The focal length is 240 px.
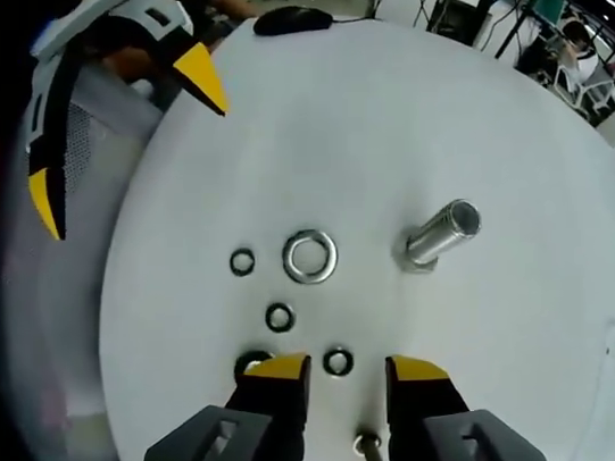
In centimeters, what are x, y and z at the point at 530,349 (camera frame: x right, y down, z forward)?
(18.0, 9.5, 11.5)

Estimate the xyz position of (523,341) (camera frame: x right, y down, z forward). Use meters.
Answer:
(0.170, 0.086, 0.119)

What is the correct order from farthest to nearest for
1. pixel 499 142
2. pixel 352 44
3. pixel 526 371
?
pixel 352 44 > pixel 499 142 > pixel 526 371

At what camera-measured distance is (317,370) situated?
0.426 feet

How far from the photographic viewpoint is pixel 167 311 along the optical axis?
0.147m

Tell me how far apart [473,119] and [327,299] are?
0.230m

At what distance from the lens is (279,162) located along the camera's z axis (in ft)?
0.583

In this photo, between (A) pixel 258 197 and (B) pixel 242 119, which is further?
(B) pixel 242 119

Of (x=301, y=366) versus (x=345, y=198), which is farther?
(x=345, y=198)

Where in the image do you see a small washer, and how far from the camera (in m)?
(338, 361), 0.131 m

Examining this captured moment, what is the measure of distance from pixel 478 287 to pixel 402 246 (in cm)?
6.6

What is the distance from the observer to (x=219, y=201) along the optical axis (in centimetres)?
17.1

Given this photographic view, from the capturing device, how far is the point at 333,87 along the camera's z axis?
205mm

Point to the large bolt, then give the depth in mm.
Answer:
(437, 236), 103 mm

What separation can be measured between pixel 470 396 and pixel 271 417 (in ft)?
0.489

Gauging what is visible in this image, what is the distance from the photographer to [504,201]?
6.23 inches

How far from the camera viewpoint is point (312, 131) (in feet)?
0.612

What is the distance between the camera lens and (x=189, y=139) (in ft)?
0.643

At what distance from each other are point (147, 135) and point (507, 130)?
39.7 centimetres
